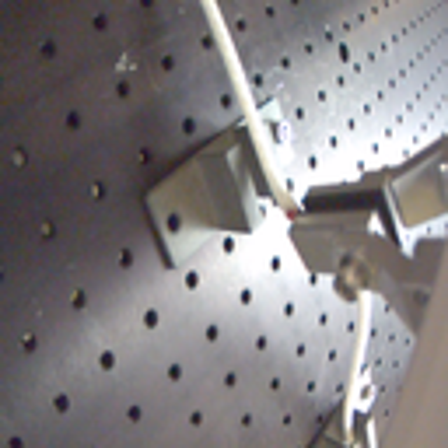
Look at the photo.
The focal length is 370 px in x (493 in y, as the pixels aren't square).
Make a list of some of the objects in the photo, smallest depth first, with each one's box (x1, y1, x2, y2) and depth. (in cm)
- perforated metal panel: [0, 0, 448, 448], 14.9 cm
- gray metal bracket: [147, 102, 290, 266], 16.1 cm

